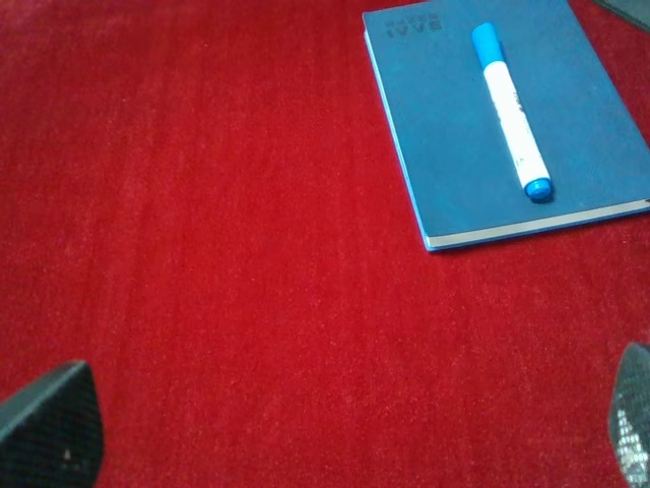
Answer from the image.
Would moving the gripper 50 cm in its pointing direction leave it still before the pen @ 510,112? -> No.
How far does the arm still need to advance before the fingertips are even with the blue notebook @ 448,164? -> Approximately 28.7 cm.
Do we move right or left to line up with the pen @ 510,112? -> Right.
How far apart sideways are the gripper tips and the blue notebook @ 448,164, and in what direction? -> Right 7.5 cm.
